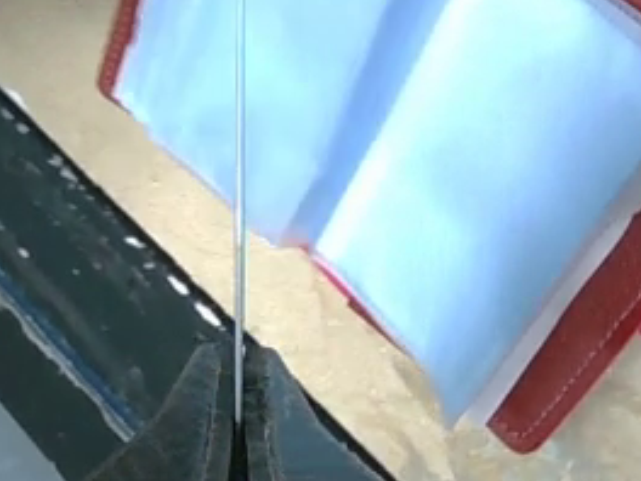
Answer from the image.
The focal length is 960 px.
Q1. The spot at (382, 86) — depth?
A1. About 21.5 centimeters

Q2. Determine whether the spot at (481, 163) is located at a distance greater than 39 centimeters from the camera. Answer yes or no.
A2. No

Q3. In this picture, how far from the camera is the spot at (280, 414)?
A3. About 11.1 centimeters

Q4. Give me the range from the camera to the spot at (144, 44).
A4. About 25.2 centimeters

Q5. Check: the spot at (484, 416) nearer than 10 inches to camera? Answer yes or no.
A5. Yes

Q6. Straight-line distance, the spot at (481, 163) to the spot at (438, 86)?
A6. About 2.0 centimeters

